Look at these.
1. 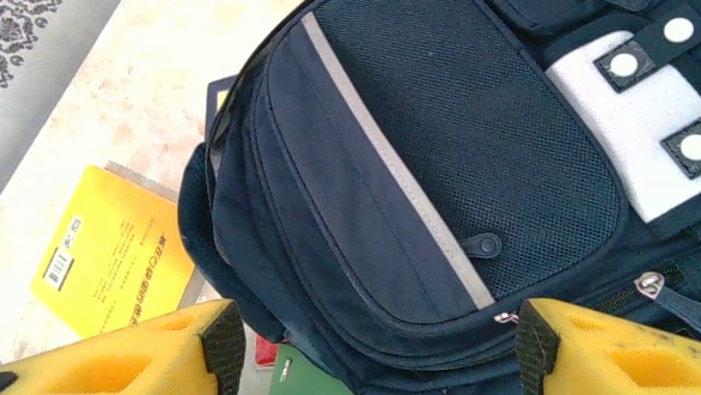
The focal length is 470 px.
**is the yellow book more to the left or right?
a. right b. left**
b. left

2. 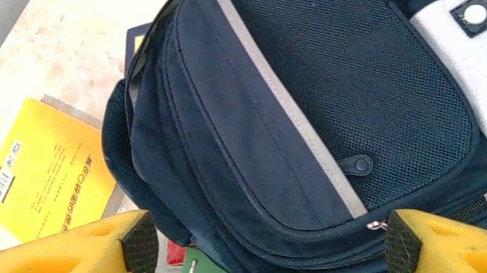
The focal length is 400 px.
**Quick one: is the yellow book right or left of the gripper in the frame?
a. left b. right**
a. left

